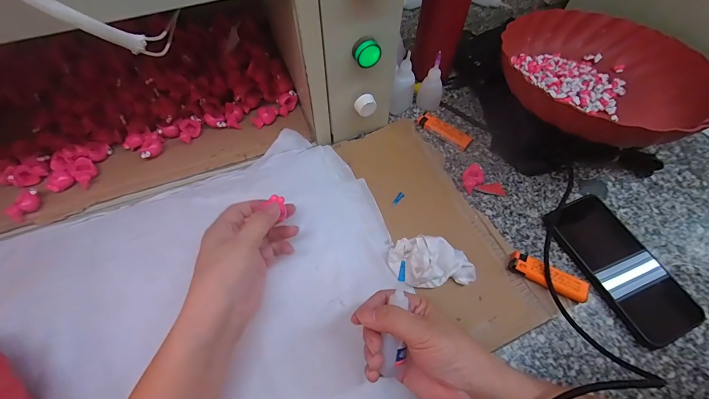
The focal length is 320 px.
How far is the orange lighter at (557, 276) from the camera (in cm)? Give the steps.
Opposite edges: (509, 258), (588, 295)
True size: about 9.7 cm
Size in the image = sqrt((588 - 509)^2 + (295 - 258)^2) = 87 px
Depth = focal length * true size / size in the image = 320 * 9.7 / 87 = 35.7 cm
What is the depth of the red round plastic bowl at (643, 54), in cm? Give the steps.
Opposite edges: (501, 58), (708, 101)
True size: about 27.0 cm
Size in the image = sqrt((708 - 501)^2 + (101 - 58)^2) = 211 px
Depth = focal length * true size / size in the image = 320 * 27.0 / 211 = 40.9 cm
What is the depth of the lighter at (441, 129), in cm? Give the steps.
Opposite edges: (419, 116), (468, 145)
True size: about 8.3 cm
Size in the image = sqrt((468 - 419)^2 + (145 - 116)^2) = 57 px
Depth = focal length * true size / size in the image = 320 * 8.3 / 57 = 46.6 cm
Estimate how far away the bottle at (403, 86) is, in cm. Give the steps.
Opposite edges: (409, 50), (399, 114)
True size: about 9.2 cm
Size in the image = sqrt((409 - 399)^2 + (114 - 50)^2) = 65 px
Depth = focal length * true size / size in the image = 320 * 9.2 / 65 = 45.3 cm
